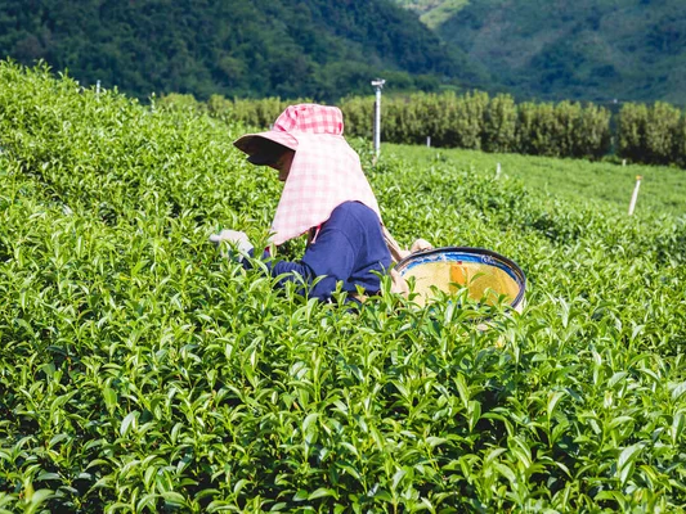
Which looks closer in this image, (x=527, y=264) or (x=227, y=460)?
(x=227, y=460)

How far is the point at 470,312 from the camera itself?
8.22ft

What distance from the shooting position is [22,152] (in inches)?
226

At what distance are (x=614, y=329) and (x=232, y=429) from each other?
1.53 meters

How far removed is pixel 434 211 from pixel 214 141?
220cm

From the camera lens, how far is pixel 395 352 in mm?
2340

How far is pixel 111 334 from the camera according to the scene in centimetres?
271

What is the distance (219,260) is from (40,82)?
5910 mm

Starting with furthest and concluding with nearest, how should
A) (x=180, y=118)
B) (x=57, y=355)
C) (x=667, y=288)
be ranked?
(x=180, y=118) > (x=667, y=288) > (x=57, y=355)

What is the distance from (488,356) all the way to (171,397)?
1.09m

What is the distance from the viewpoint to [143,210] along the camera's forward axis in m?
4.88

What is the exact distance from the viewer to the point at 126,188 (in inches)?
200

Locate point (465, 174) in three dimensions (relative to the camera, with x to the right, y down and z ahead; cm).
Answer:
(157, -107, 873)

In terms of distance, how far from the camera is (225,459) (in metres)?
2.19

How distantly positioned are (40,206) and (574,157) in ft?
132

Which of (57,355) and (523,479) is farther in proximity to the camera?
(57,355)

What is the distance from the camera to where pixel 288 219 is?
3314mm

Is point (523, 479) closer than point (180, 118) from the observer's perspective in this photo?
Yes

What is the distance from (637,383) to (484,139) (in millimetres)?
44572

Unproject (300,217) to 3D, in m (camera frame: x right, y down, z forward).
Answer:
(-0.21, -0.19, 3.27)

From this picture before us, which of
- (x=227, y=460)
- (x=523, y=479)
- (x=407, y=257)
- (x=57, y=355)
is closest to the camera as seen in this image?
(x=523, y=479)

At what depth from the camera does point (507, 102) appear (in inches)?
1703

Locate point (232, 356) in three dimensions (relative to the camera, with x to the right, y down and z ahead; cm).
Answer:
(-39, 35, 237)
